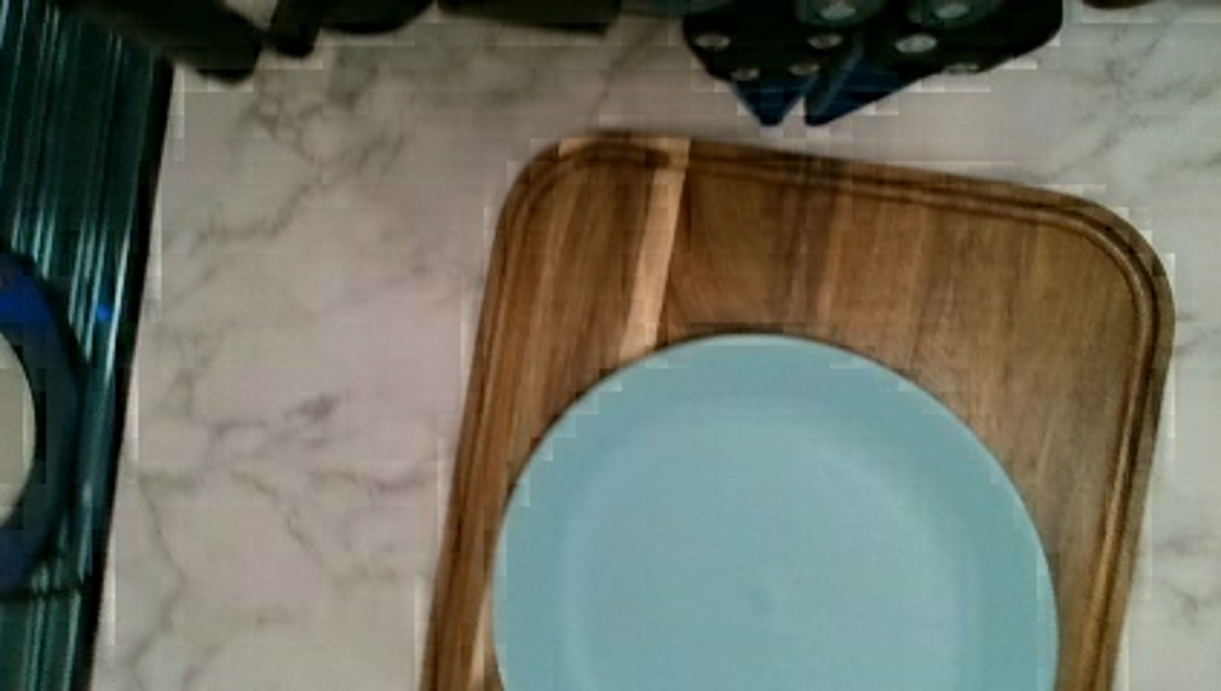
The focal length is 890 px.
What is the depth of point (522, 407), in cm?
45.1
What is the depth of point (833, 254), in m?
0.422
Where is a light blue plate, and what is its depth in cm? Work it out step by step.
Location: (770, 539)
Endpoints: (508, 513), (1026, 513)
Size in the image = 1026 - 508 = 518 px
Actual size: about 23.3 cm
Depth = focal length * actual size / size in the image = 890 * 23.3 / 518 = 40.0 cm
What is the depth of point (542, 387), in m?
0.449
